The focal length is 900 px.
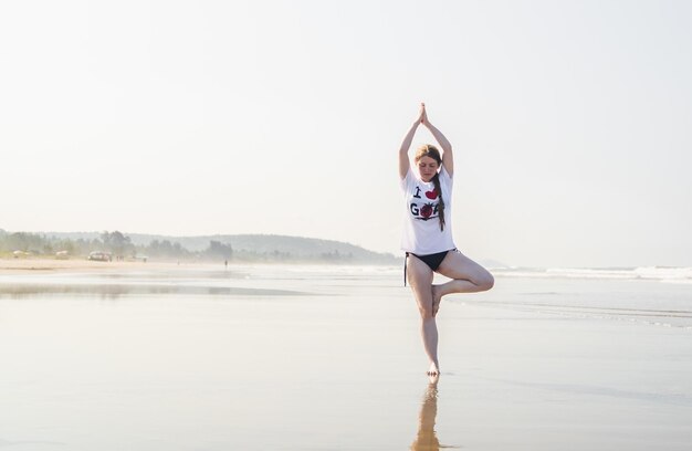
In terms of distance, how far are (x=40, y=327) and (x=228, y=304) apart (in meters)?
5.26

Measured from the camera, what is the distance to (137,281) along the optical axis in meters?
26.4

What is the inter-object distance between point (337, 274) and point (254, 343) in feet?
127

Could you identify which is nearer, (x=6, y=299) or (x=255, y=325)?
(x=255, y=325)

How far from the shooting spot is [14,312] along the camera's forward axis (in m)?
11.3

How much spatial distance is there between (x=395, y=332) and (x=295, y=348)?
7.08ft

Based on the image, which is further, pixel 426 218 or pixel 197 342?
pixel 197 342

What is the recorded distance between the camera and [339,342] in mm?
8320

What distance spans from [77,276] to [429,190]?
26.1m

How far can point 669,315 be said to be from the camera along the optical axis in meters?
13.0

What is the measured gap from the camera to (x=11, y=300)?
14.1 metres

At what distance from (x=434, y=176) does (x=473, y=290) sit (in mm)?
903

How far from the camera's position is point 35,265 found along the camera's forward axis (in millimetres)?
50250

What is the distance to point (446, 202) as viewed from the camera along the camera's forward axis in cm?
648

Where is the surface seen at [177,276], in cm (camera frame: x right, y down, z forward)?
(-645, 197, 3431)

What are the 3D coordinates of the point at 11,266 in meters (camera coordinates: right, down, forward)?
(-17.37, 2.15, 46.56)

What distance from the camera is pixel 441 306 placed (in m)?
14.5

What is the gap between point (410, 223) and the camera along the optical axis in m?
6.59

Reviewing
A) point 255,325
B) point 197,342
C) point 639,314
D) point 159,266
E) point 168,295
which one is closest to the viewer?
point 197,342

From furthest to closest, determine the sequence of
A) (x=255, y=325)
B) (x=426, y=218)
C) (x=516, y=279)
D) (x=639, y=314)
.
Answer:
(x=516, y=279) > (x=639, y=314) > (x=255, y=325) > (x=426, y=218)

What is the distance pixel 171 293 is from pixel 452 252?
12.2 metres

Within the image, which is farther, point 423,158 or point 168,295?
point 168,295

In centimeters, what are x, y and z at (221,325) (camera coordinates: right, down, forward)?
(-139, 112, 1005)
